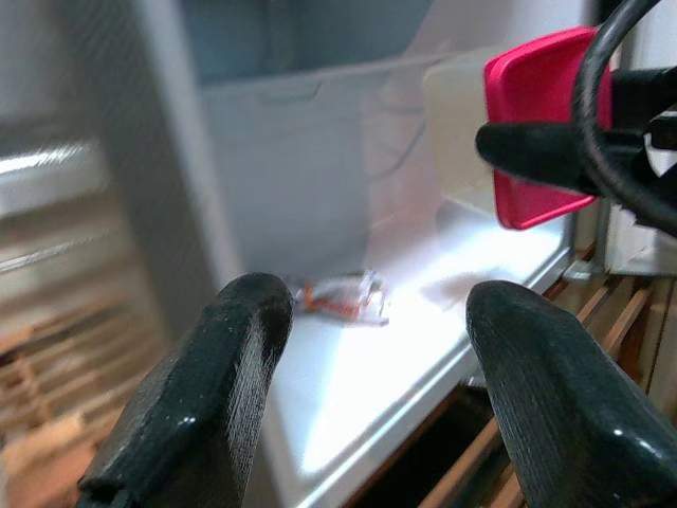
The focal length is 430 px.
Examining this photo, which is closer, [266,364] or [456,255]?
[266,364]

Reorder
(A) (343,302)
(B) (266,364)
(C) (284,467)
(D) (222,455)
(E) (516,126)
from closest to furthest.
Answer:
1. (D) (222,455)
2. (B) (266,364)
3. (E) (516,126)
4. (C) (284,467)
5. (A) (343,302)

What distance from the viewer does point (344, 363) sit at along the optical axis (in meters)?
0.302

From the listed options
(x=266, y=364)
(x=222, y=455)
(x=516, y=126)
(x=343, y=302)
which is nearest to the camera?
(x=222, y=455)

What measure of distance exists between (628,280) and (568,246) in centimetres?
6.4

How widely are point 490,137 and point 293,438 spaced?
0.634ft

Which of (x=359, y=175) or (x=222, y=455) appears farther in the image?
(x=359, y=175)

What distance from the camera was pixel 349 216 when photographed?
1.596ft

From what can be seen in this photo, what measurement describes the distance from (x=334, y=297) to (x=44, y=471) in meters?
0.237

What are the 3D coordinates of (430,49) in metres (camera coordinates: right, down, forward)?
(0.093, -0.213, 0.438)

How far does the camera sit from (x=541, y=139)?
0.518 ft

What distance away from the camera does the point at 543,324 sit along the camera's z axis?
72mm

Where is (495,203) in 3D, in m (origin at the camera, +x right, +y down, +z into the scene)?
(0.076, -0.026, 0.208)

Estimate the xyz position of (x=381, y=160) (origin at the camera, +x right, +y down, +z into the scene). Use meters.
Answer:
(0.049, -0.113, 0.505)

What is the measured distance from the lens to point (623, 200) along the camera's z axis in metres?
0.123

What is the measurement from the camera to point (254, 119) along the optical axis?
1.241 ft

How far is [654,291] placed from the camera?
40.6 cm

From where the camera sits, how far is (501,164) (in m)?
0.178

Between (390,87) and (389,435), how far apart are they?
0.367 m

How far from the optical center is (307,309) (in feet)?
1.129

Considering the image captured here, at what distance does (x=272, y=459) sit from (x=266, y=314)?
164 mm

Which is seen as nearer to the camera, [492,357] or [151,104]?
[492,357]

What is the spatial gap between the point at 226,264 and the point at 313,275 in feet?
0.893
